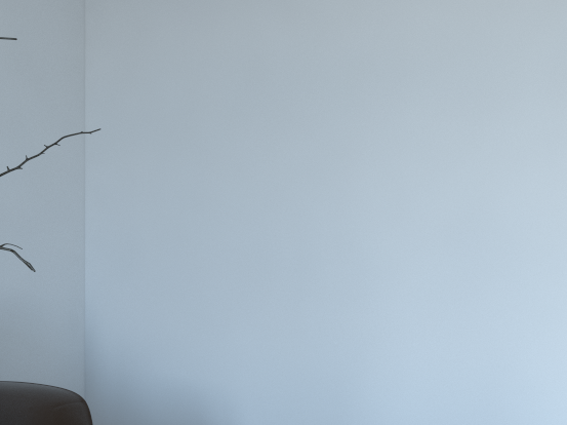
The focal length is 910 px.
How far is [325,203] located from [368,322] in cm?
42

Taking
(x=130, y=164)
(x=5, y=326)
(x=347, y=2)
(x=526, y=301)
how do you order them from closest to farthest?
1. (x=526, y=301)
2. (x=347, y=2)
3. (x=5, y=326)
4. (x=130, y=164)

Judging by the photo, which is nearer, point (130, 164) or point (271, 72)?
point (271, 72)

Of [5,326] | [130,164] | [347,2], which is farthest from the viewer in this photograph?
[130,164]

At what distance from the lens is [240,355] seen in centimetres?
319

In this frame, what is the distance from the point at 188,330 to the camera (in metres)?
3.31

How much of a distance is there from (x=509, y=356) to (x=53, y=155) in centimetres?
185

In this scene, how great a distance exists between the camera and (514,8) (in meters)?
2.71

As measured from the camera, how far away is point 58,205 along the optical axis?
3.50 metres

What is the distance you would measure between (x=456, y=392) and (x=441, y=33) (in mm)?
1079

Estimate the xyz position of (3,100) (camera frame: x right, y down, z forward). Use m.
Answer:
(-1.01, -0.41, 3.28)

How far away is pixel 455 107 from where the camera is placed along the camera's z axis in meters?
2.79

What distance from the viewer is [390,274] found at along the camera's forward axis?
9.47ft

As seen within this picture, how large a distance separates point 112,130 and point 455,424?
172 centimetres

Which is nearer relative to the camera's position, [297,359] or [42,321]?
[297,359]

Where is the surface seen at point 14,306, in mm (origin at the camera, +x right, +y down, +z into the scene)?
(-997, 345, 3298)

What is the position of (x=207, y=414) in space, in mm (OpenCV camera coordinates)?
(-275, 734, 3257)

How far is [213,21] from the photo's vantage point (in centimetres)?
329

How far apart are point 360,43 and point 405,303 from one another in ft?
2.74

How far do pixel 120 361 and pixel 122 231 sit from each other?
1.67 feet

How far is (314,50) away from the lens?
3065mm

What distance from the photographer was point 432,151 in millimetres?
2828

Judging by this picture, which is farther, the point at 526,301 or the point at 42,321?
the point at 42,321
